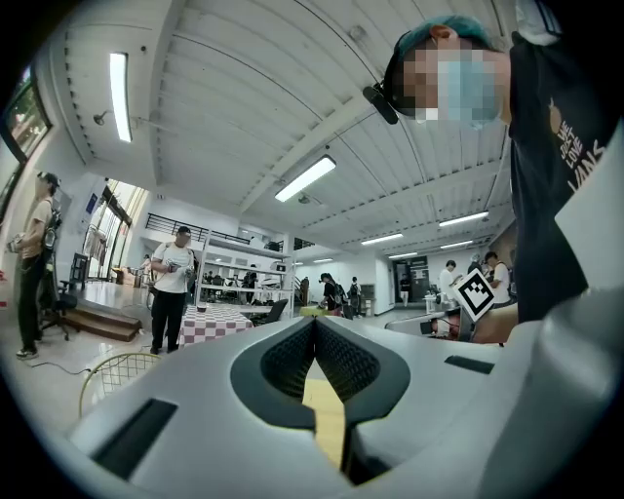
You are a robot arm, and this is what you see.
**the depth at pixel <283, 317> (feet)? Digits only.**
11.3

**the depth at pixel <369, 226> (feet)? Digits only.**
14.2

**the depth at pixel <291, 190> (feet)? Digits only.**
7.4

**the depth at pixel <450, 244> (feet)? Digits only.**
14.5

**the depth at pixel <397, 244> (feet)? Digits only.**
17.5

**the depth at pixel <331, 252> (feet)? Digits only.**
18.3

